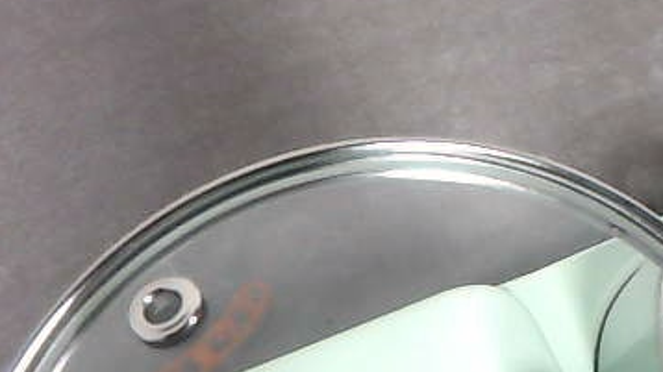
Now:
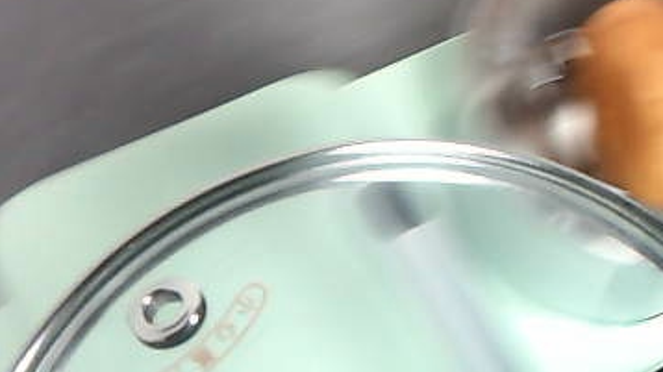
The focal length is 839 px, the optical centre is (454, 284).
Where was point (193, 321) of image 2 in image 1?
out of view
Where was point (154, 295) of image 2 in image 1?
out of view
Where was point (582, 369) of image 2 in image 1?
out of view
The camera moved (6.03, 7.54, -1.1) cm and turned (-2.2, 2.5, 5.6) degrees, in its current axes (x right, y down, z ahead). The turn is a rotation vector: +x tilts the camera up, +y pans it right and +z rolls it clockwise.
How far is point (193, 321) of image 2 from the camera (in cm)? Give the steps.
Same point in image 1: out of view, so can't triangulate
Estimated depth ≈ 32.6 cm
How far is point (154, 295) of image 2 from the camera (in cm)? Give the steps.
Same point in image 1: out of view, so can't triangulate
Estimated depth ≈ 32.7 cm
